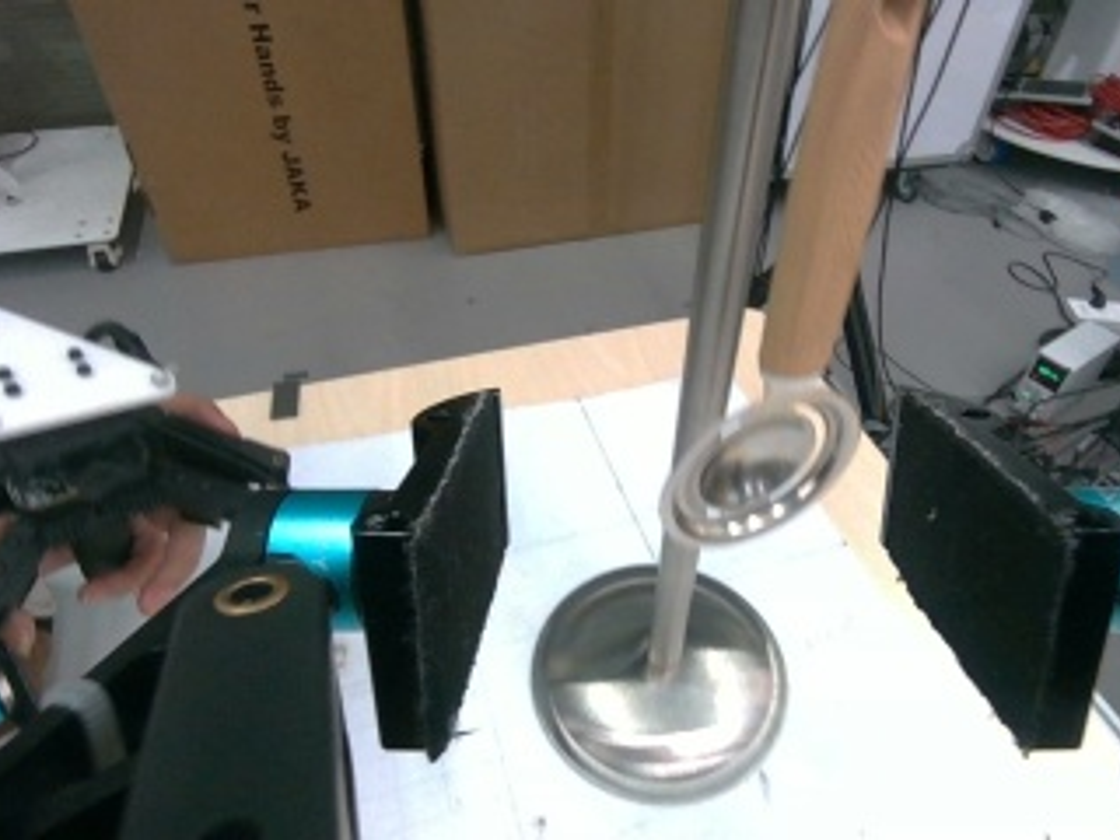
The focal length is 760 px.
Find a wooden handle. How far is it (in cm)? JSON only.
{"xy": [859, 166], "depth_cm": 17.2}
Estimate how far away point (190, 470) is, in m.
0.323
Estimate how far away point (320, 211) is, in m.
1.828
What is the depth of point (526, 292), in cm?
183.2
